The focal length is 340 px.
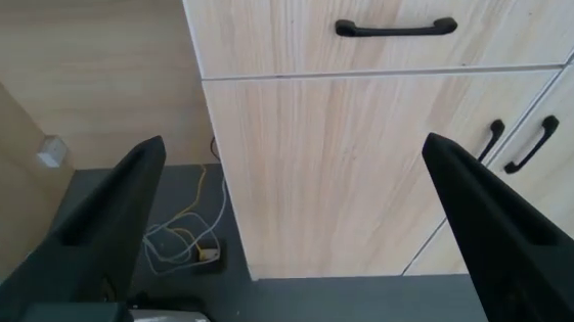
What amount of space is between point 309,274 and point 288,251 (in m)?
0.217

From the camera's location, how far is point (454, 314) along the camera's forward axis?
3.419 feet

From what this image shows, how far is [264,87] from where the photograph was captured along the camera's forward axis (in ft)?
1.460

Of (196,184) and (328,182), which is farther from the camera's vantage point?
(196,184)

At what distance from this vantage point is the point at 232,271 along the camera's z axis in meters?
1.114

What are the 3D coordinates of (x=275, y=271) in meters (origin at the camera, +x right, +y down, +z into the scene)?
(-0.038, 0.350, 1.057)

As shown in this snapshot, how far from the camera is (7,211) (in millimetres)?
1039

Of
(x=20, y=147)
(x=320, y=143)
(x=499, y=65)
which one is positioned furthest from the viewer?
(x=20, y=147)

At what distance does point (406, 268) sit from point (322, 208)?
1.573 ft

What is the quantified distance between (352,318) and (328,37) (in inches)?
36.12

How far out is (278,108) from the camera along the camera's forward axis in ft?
1.586

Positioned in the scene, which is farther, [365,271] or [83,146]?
[83,146]

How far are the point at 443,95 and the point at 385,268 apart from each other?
0.736 meters

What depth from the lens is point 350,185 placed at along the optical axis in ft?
2.307

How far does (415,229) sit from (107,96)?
1.082 m

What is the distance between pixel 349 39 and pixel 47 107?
1211 millimetres

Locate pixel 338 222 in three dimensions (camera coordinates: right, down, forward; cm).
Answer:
(12.7, 15.5, 85.1)

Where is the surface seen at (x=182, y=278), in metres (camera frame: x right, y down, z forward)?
(-0.351, 0.395, 1.104)

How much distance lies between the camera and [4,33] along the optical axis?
2.981ft

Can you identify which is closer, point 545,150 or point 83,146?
point 545,150

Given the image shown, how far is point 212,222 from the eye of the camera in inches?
47.65

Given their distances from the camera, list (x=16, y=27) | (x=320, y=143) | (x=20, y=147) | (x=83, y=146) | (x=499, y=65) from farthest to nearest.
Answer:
(x=83, y=146) → (x=20, y=147) → (x=16, y=27) → (x=320, y=143) → (x=499, y=65)

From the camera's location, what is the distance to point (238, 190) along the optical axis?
0.683 m
